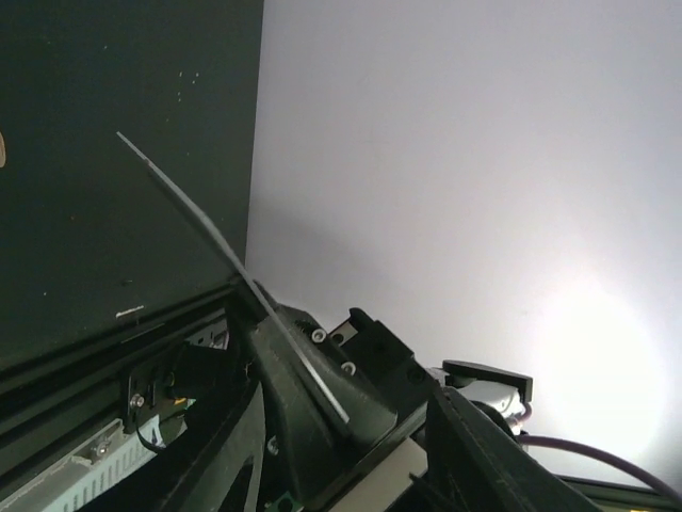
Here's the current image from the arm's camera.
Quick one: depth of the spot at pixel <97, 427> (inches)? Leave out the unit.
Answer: 14.8
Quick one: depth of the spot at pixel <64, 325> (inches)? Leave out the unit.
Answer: 12.8
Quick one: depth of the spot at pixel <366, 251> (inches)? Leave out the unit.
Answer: 30.5
